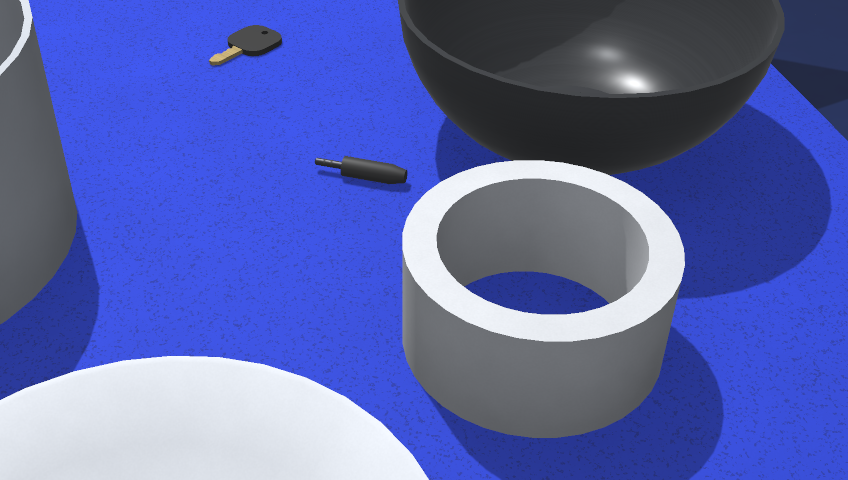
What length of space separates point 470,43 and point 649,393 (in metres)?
0.23

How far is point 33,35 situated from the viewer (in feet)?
1.26

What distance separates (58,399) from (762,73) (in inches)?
12.08

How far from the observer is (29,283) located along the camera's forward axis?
400mm

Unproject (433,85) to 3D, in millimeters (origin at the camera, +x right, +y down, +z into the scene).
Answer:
(4, -67, 437)

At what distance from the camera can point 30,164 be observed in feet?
1.26

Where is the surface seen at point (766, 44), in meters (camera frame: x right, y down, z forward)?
(0.154, -0.088, 0.453)

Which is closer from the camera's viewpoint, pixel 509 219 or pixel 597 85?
pixel 509 219

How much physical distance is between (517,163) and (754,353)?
0.383ft

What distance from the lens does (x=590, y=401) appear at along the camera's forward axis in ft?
1.13

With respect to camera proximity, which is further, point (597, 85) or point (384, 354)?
point (597, 85)

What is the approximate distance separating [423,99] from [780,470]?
10.46 inches

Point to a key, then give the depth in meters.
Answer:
(249, 43), 0.561 meters

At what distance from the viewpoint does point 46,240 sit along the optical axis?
1.327 feet

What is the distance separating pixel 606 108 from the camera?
395 mm

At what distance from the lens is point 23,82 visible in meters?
0.37

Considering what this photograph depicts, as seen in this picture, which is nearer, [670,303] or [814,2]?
[670,303]

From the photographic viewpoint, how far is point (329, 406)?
0.33m
